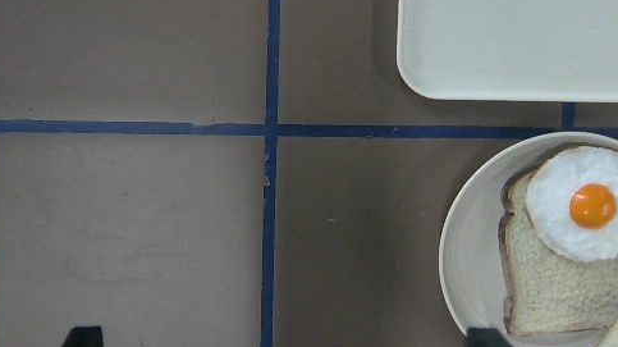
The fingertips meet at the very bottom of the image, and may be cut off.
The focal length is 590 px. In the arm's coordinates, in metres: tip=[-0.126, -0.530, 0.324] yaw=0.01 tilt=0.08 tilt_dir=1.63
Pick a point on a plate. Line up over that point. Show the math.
Plate: pixel (470, 268)
Spot straight below the gripper: (254, 186)
Offset right in the picture ~ 0.174 m
Offset up in the picture ~ -0.069 m
Picture right, in the arm's axes = (cos(yaw), sin(yaw)) = (cos(0.01), sin(0.01)) = (1.000, 0.010)
Picture up, in the arm's axes = (-sin(yaw), cos(yaw)) = (-0.010, 1.000)
Move = offset right * picture right + offset up * picture up = 0.174 * (1.000, 0.010) + (-0.069) * (-0.010, 1.000) = (0.175, -0.067) m
New position = tip + move = (-0.126, -0.530) + (0.175, -0.067) = (0.049, -0.597) m
Length of the move = sqrt(0.175**2 + (-0.067)**2) = 0.187 m
Lined up before moving (within 0.02 m)? 0.187 >= 0.02, so no
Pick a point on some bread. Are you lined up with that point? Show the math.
Bread: pixel (558, 293)
Spot straight below the gripper: (254, 186)
Offset right in the picture ~ 0.239 m
Offset up in the picture ~ -0.086 m
Picture right, in the arm's axes = (cos(yaw), sin(yaw)) = (cos(0.01), sin(0.01)) = (1.000, 0.010)
Picture up, in the arm's axes = (-sin(yaw), cos(yaw)) = (-0.010, 1.000)
Move = offset right * picture right + offset up * picture up = 0.239 * (1.000, 0.010) + (-0.086) * (-0.010, 1.000) = (0.240, -0.084) m
New position = tip + move = (-0.126, -0.530) + (0.240, -0.084) = (0.114, -0.614) m
Length of the move = sqrt(0.240**2 + (-0.084)**2) = 0.254 m
Lined up (within 0.02 m)? 0.254 >= 0.02, so no
